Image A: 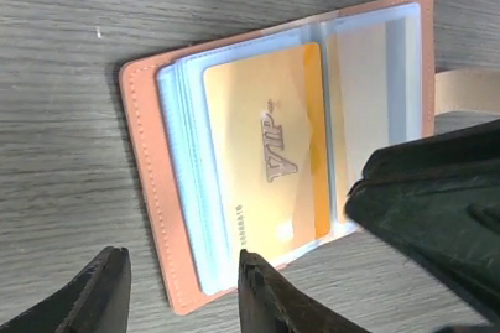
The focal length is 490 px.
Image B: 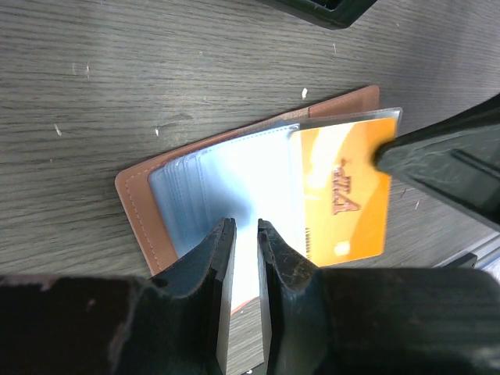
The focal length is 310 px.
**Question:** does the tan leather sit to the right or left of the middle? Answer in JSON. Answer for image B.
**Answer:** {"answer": "left"}

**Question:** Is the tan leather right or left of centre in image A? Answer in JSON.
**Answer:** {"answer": "right"}

